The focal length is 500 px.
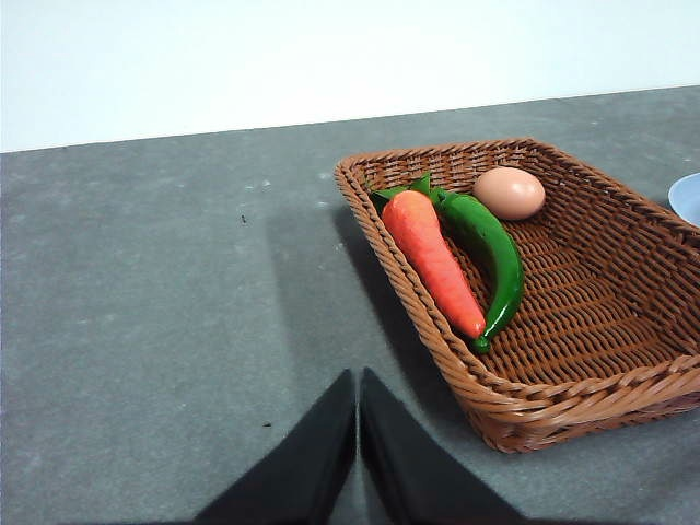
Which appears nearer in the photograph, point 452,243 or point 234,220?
point 452,243

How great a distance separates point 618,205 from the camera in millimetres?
356

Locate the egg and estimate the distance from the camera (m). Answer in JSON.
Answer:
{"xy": [510, 191], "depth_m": 0.411}

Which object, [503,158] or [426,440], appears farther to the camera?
[503,158]

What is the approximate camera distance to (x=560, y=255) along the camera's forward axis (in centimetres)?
38.2

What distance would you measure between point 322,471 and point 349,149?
0.589 metres

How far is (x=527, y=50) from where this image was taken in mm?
769

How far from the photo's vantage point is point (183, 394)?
287 millimetres

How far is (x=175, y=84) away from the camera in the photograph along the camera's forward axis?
66.9 cm

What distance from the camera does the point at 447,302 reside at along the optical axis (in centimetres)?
29.5

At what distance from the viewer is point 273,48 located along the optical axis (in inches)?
26.63

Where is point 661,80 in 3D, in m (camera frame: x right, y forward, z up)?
(0.521, 0.857, 0.315)

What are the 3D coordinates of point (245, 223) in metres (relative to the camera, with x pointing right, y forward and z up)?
(-0.107, 0.469, 0.037)

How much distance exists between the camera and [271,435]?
261 millimetres

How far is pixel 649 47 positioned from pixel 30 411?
37.72 inches

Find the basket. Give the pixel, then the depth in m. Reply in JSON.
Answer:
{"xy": [569, 394], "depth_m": 0.194}

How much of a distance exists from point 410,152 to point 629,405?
0.956 ft

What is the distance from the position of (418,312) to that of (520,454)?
0.088 metres

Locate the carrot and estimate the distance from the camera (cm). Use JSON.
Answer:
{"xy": [433, 259], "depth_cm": 32.1}

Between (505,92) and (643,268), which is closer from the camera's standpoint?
(643,268)
